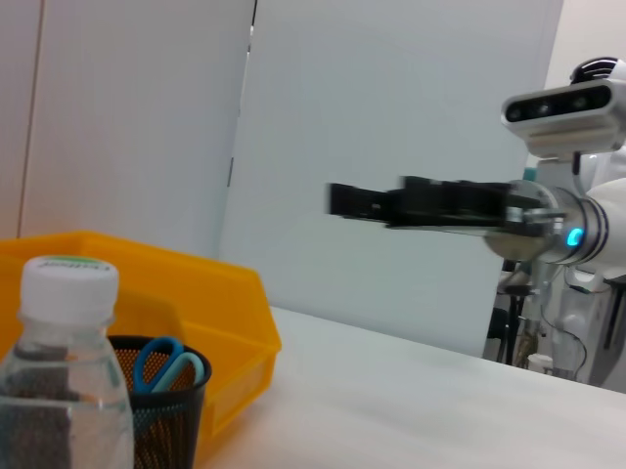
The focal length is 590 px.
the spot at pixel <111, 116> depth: 58.4 centimeters
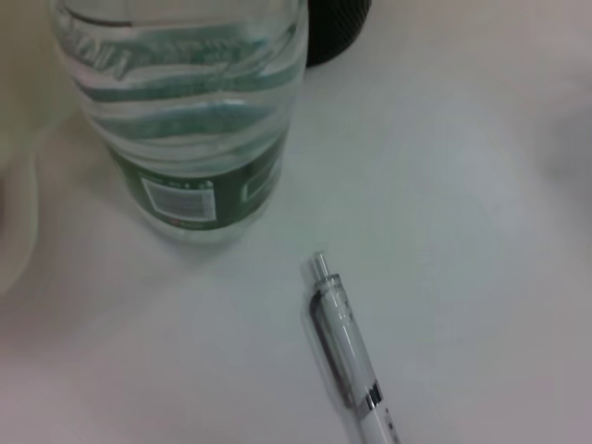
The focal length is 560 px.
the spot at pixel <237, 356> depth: 21.8 centimeters
